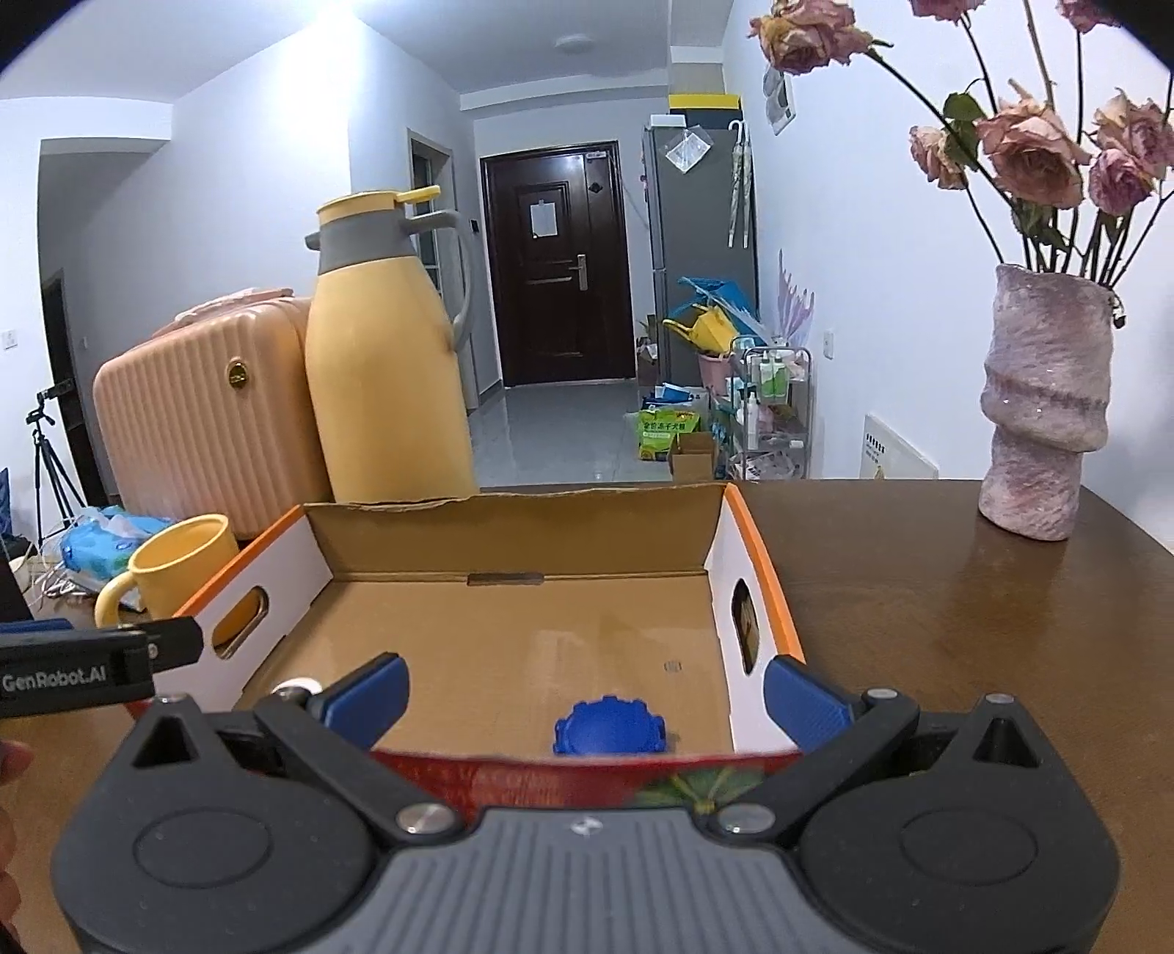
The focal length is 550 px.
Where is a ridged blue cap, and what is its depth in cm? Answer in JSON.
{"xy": [610, 727], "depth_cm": 23.9}
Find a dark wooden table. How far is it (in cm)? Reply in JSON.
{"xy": [918, 588], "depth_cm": 34.3}
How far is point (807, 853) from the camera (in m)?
0.048
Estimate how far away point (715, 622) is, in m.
0.334
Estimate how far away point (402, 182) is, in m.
2.668
